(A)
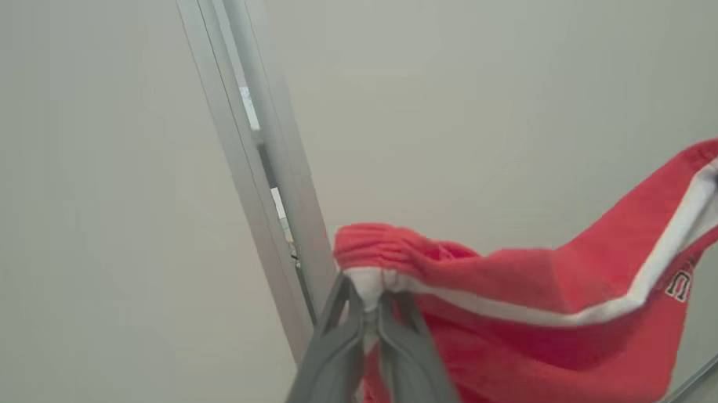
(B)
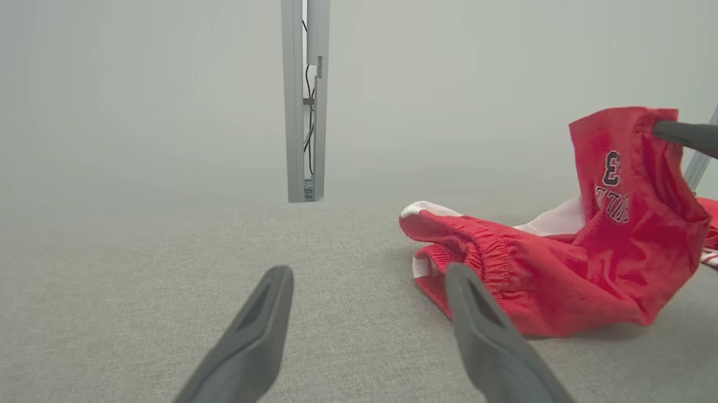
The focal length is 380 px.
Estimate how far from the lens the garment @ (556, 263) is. 0.231 meters
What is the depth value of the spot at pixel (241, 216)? 0.413 meters
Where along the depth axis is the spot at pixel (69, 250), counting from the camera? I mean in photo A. 0.309 meters
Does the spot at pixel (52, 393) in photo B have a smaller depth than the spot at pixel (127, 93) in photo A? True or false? true
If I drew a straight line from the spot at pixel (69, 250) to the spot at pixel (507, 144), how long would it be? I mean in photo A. 0.484 meters
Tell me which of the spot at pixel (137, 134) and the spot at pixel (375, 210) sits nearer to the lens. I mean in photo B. the spot at pixel (375, 210)
